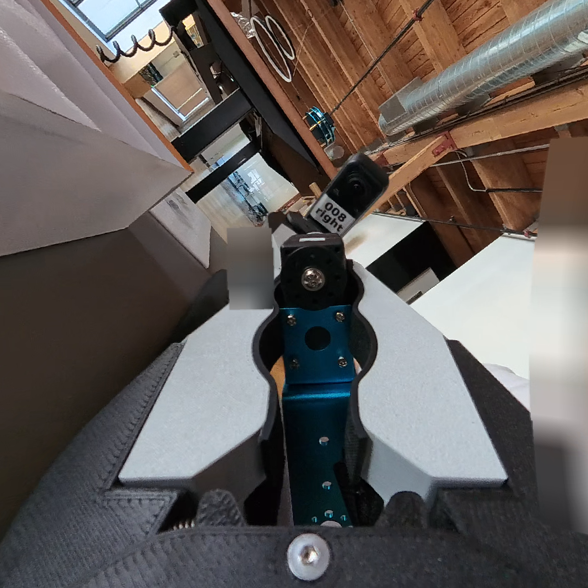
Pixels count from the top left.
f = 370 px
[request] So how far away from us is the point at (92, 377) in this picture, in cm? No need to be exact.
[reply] 19 centimeters.
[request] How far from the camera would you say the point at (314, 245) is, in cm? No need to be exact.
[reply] 11 centimeters.
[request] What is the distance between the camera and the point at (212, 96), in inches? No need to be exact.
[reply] 61 inches.
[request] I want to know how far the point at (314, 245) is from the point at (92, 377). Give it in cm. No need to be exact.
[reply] 15 centimeters.
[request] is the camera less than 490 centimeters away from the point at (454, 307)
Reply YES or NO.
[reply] YES.
